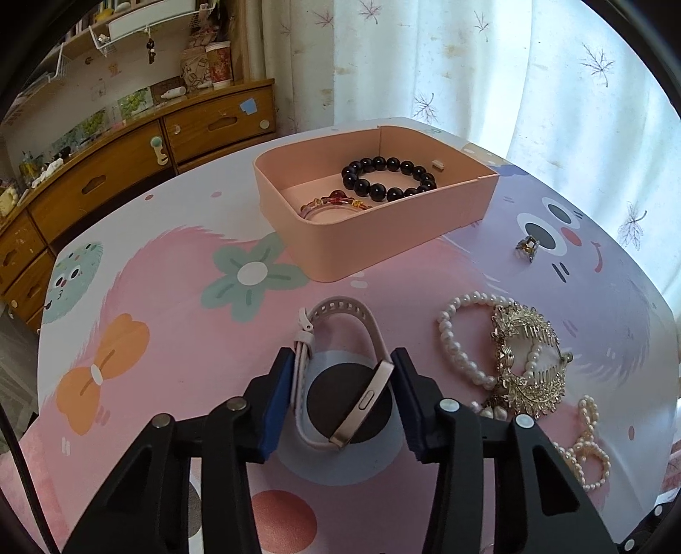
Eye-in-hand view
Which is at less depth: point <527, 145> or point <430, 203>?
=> point <430, 203>
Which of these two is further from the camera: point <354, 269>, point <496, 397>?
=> point <354, 269>
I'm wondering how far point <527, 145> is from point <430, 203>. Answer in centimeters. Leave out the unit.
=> 32.1
